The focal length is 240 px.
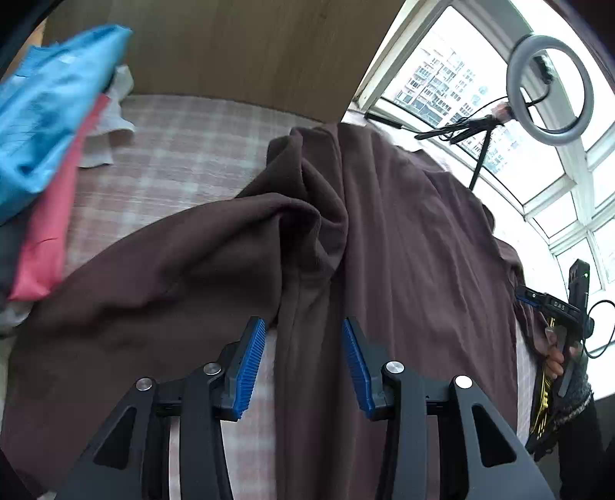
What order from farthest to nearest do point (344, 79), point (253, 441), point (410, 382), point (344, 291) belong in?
1. point (344, 79)
2. point (344, 291)
3. point (253, 441)
4. point (410, 382)

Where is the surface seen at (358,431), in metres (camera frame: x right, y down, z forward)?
(0.037, 0.119, 0.128)

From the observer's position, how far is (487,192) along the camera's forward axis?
0.444 m

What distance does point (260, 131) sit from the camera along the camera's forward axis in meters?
0.229

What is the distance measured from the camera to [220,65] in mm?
203

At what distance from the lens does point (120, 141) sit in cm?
16.0

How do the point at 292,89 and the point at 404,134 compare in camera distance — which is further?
the point at 404,134

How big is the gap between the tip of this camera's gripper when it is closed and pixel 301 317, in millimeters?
20

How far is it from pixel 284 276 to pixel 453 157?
0.493m

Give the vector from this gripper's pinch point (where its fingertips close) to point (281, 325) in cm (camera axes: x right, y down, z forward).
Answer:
(-1.4, 0.7, 1.4)

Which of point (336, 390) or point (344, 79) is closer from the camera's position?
point (336, 390)

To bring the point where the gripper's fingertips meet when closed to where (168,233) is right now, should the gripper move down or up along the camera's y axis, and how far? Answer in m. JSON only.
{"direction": "up", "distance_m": 0.050}

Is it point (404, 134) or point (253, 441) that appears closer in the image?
point (253, 441)

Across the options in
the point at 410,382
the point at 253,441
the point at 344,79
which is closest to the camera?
the point at 410,382

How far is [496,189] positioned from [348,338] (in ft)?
2.402

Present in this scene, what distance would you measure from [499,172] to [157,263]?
35.14 inches

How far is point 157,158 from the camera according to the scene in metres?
0.170

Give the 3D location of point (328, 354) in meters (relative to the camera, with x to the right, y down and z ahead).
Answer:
(0.016, 0.062, 0.146)

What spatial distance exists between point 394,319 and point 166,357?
0.166 meters

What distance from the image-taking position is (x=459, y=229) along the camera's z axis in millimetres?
274

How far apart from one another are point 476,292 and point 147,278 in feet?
1.072

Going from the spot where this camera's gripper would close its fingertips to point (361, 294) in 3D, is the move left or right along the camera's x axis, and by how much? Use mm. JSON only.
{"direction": "right", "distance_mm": 41}

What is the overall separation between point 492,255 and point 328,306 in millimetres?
305

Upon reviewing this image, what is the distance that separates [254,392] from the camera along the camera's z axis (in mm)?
130

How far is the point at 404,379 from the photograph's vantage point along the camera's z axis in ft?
0.208

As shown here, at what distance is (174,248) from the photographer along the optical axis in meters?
0.118

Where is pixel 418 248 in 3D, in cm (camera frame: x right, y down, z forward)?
(11.7, -1.1, 22.3)
